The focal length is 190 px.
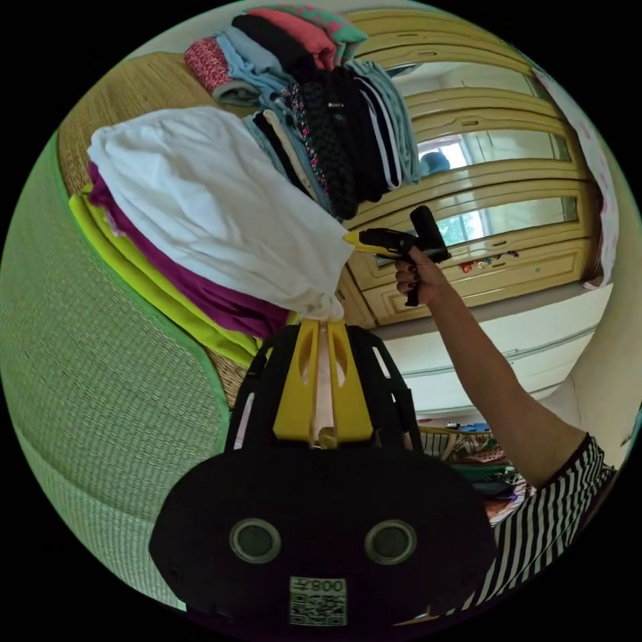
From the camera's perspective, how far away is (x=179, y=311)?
0.189 meters

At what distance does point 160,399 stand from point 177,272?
150 mm

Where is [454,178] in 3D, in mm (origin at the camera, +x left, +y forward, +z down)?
(-522, 494, -585)

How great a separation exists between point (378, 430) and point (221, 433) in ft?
0.820

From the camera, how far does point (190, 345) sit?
0.203 meters

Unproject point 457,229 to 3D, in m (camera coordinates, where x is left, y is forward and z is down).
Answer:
(-0.610, 0.655, -0.440)

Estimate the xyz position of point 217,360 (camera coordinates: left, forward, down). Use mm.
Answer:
(142, 230, 46)

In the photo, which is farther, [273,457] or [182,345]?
[182,345]

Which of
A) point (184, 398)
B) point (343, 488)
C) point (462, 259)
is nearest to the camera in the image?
point (343, 488)

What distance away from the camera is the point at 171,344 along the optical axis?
18.4cm

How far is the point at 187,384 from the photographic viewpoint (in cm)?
19.1

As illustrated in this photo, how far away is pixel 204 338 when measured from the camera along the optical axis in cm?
21.4

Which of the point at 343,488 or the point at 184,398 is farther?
the point at 184,398

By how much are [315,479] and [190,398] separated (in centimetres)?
22.3

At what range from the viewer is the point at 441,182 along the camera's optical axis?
0.524m

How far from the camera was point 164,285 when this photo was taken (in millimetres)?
168

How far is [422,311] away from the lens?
4.063 ft

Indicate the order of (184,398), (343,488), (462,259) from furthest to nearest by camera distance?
(462,259), (184,398), (343,488)

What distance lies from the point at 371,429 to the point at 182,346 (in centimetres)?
23.2

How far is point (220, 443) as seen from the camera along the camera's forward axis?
0.212 m

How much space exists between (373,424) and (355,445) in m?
0.010

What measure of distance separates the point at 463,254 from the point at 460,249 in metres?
0.034

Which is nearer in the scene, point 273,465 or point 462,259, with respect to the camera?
point 273,465
